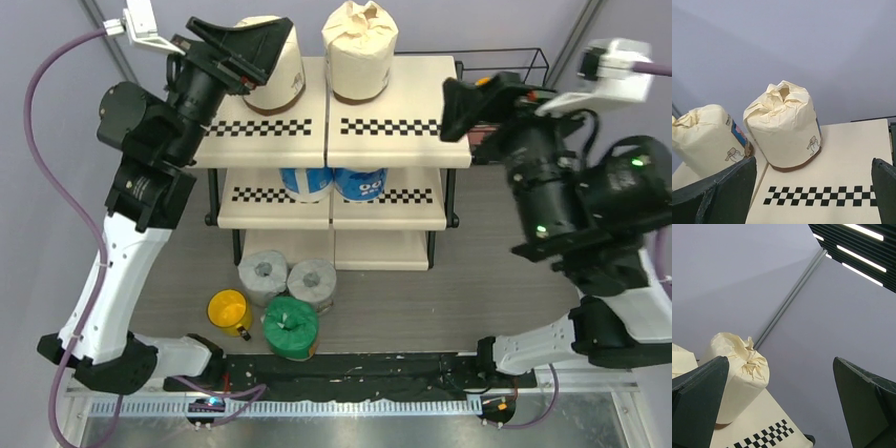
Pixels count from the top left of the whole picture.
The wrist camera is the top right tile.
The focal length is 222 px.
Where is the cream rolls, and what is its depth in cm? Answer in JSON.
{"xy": [705, 138], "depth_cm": 36.0}
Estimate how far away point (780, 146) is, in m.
0.352
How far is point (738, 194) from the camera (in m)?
0.117
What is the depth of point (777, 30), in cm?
64.1
